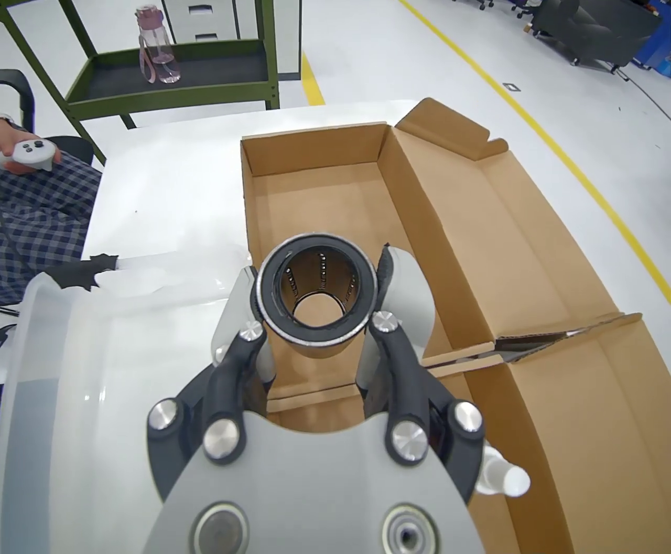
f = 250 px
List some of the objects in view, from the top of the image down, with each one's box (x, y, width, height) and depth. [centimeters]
white filing cabinet: [163, 0, 139, 80]; 131.5 cm
green metal cart: [0, 0, 279, 164]; 79.4 cm
pink water bottle: [136, 5, 45, 78]; 78.3 cm
open cardboard box: [242, 99, 429, 454]; 22.9 cm

